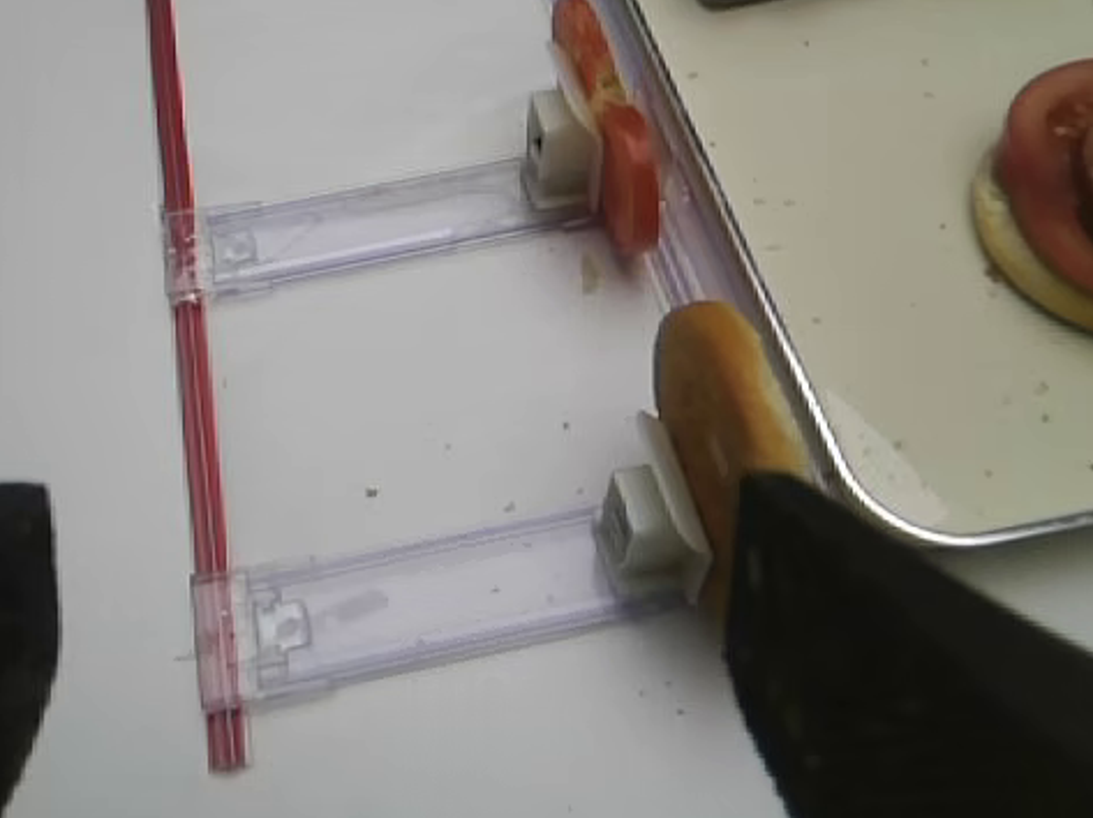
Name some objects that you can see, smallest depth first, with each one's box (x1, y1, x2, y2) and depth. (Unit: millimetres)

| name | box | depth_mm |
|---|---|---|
| bread bun | [654, 303, 811, 622] | 268 |
| clear plastic rod | [192, 508, 689, 712] | 331 |
| tomato slice | [598, 104, 661, 256] | 350 |
| white plastic block | [525, 90, 598, 208] | 377 |
| clear plastic rod | [164, 157, 587, 300] | 409 |

